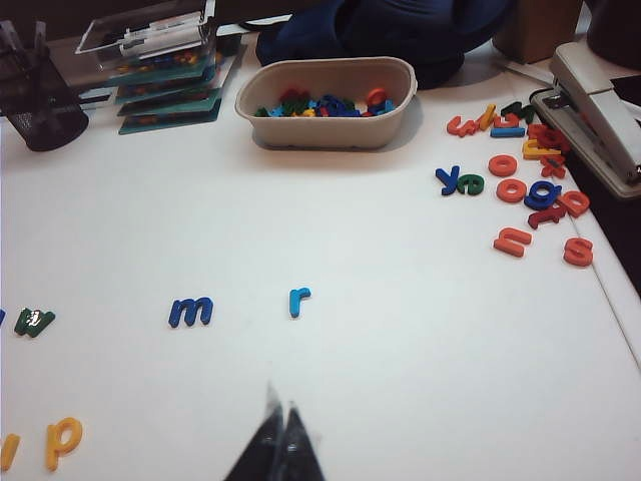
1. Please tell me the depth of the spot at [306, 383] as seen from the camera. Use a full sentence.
From the lens, the spot at [306, 383] is about 31.9cm away.
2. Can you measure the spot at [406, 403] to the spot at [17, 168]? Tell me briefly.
Straight-line distance, the spot at [406, 403] to the spot at [17, 168]: 54.4cm.
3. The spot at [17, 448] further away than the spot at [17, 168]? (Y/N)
N
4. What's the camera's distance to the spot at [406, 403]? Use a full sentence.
The distance from the camera to the spot at [406, 403] is 29.9cm.
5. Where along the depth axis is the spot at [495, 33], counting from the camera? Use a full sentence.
Relative to the camera, the spot at [495, 33] sits at a depth of 47.4cm.
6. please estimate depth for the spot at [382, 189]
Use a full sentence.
The camera is separated from the spot at [382, 189] by 43.4cm.
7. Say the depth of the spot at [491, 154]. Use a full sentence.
From the viewpoint of this photo, the spot at [491, 154] is 44.1cm away.
